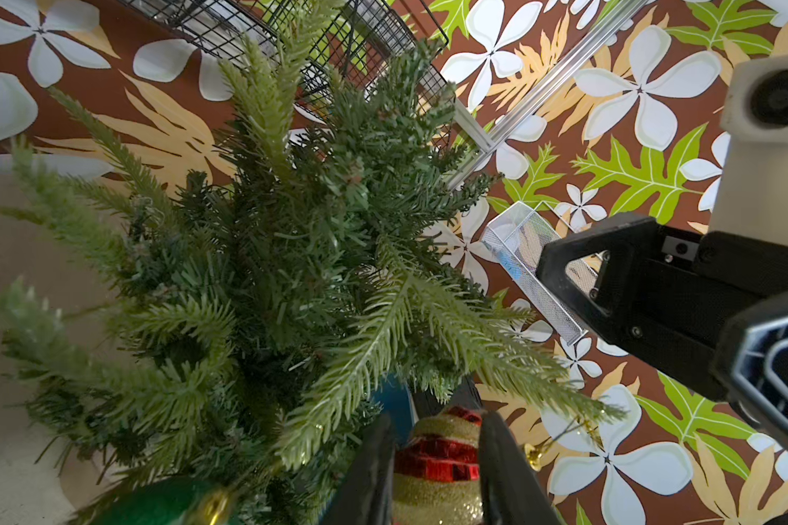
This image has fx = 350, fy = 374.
<question>What's the distance between the gripper's fingertips and the green bauble seen at x=147, y=520? Tell me briefly.</question>
<answer>About 12.3 centimetres.</answer>
<question>What's the distance between the gripper's fingertips and the tree seen at x=287, y=288? Tell me briefly.</question>
<answer>About 9.2 centimetres.</answer>
